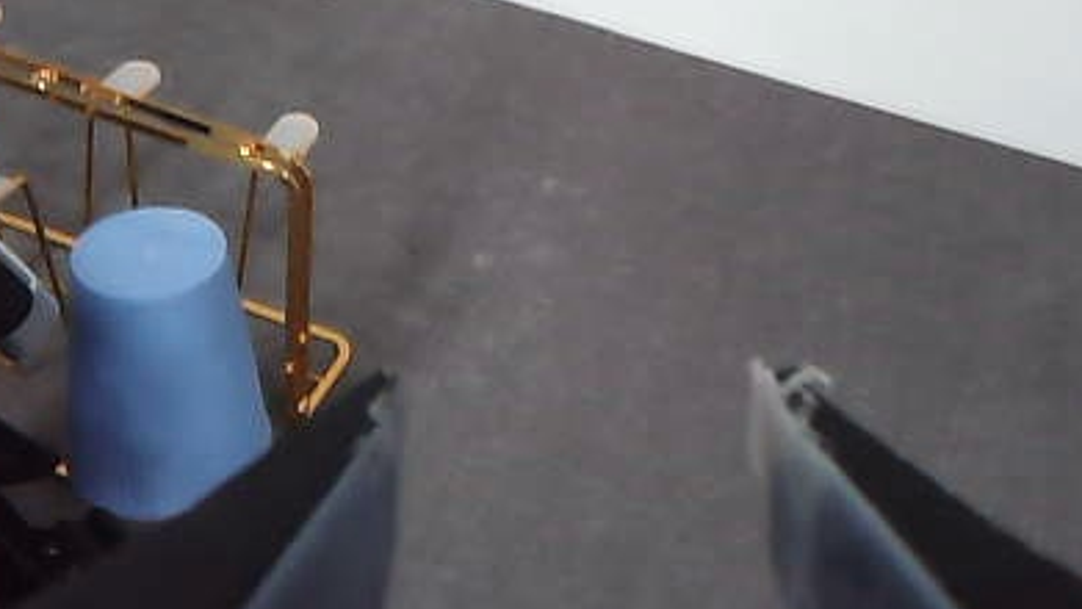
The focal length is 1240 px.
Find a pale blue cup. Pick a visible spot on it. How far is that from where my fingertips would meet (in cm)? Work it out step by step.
Where the fingertips would meet: at (613, 461), depth ≈ 12.3 cm
Pale blue cup: at (167, 386), depth ≈ 47.6 cm
Ahead = object depth - fingertip depth = 47.6 - 12.3 = 35.3 cm
Right of the fingertips ≈ -16.7 cm
Down from the fingertips ≈ 5.6 cm
Straight-line distance = √(ahead² + right² + down²) = √(35.3² + (-16.7)² + 5.6²) = 39.5 cm
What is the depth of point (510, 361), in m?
0.660
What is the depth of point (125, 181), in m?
0.705
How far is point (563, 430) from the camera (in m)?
0.630
